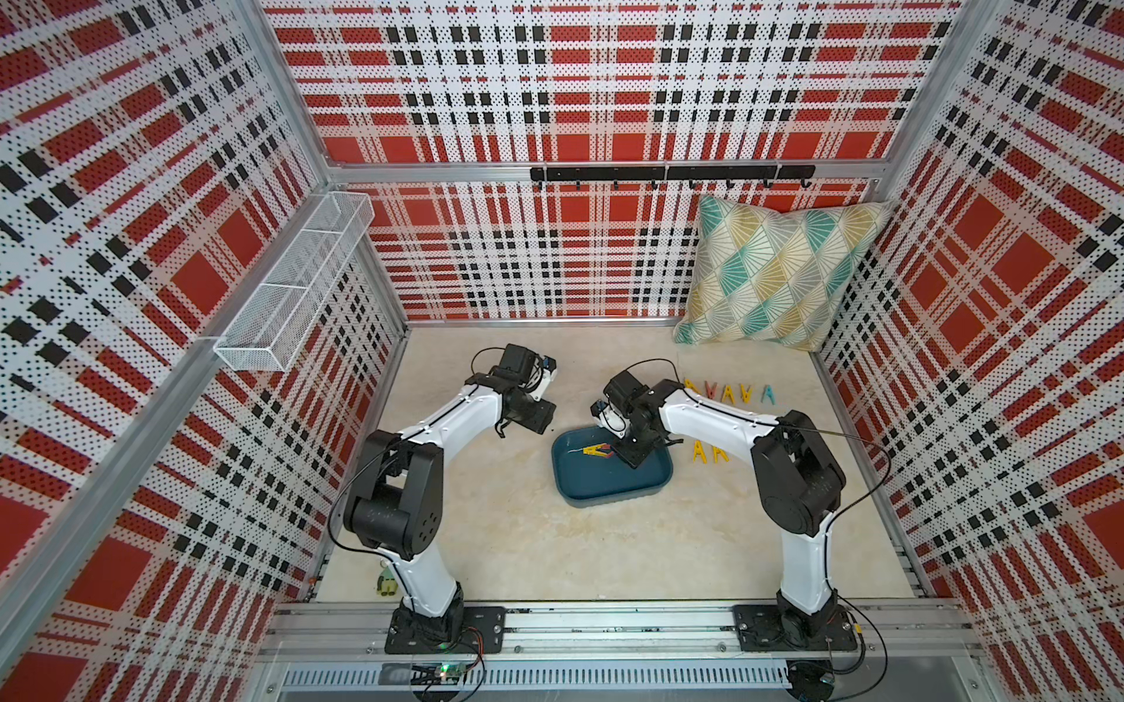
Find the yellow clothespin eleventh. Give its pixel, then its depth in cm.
(699, 453), 96.7 cm
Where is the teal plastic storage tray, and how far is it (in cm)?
(584, 475), 94.7 cm
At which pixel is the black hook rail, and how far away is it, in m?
(719, 174), 0.923 m
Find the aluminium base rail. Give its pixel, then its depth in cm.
(629, 651), 74.1 cm
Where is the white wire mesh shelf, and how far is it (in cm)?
(267, 333), 70.0 cm
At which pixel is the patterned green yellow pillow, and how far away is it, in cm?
(758, 274), 95.7 cm
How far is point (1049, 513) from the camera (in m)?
0.624
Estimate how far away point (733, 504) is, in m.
0.901
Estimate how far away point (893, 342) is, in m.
0.940
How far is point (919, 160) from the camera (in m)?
0.865
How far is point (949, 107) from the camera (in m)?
0.794
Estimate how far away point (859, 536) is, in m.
0.863
